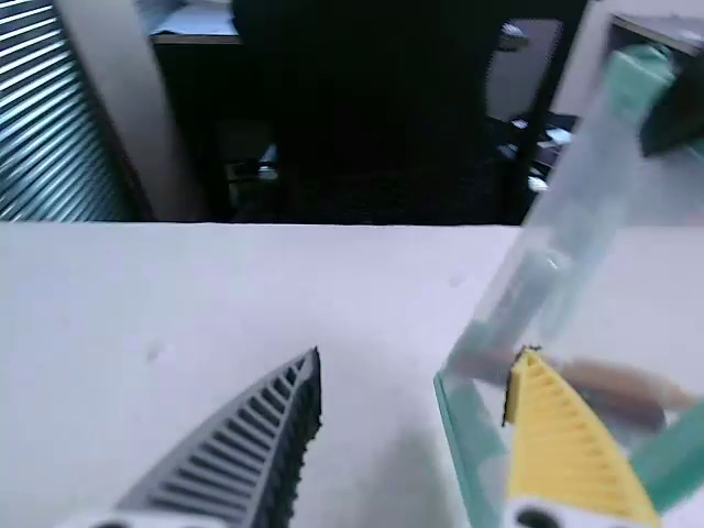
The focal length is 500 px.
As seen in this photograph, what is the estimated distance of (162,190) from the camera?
4.059 feet

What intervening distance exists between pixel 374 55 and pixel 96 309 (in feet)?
1.711

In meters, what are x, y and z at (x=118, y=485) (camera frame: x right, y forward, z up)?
(-0.142, 0.302, -0.134)

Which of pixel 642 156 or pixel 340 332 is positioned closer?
pixel 642 156

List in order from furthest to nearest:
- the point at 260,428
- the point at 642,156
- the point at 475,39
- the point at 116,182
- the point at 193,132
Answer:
1. the point at 193,132
2. the point at 116,182
3. the point at 475,39
4. the point at 642,156
5. the point at 260,428

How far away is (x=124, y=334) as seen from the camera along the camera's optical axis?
1.330 ft

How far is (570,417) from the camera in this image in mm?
107

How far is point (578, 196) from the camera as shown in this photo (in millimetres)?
226

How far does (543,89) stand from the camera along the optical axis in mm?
802

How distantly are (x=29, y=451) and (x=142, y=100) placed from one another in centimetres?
101.1

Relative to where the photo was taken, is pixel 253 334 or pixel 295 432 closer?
pixel 295 432

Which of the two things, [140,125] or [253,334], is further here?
[140,125]

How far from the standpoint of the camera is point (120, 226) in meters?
0.536

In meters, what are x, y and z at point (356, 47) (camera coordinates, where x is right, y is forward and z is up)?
(0.007, 0.719, 0.313)

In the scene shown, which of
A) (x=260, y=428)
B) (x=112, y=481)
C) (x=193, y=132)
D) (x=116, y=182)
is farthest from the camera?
(x=193, y=132)

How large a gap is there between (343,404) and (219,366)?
0.101 m

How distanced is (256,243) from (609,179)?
374mm

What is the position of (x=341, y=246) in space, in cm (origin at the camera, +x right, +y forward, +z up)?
(-1.1, 52.4, 1.9)

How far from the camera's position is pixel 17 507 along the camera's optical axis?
0.288 m

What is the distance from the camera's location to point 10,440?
1.062 feet

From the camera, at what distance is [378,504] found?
0.301 meters

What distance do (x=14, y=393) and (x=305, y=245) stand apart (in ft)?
0.910

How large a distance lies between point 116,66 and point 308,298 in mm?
828
